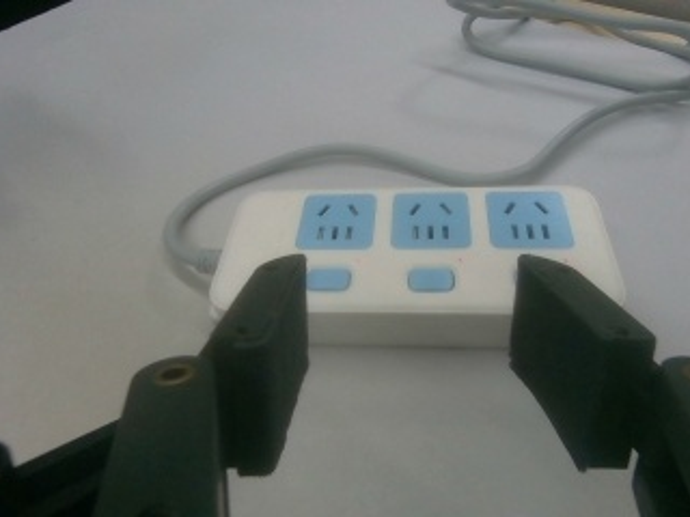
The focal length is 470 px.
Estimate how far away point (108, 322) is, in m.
0.226
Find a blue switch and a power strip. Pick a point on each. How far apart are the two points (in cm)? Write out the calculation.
Blue switch: at (430, 278), depth ≈ 18.9 cm
Power strip: at (410, 250), depth ≈ 19.9 cm
Gap across the image ≈ 1.3 cm
Depth gap = 19.9 − 18.9 = 1.0 cm
Distance = √(gap across the image² + depth gap²) = √(1.3² + 1.0²) = 1.6 cm
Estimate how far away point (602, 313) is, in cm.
7.8
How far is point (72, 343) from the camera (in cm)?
22.0
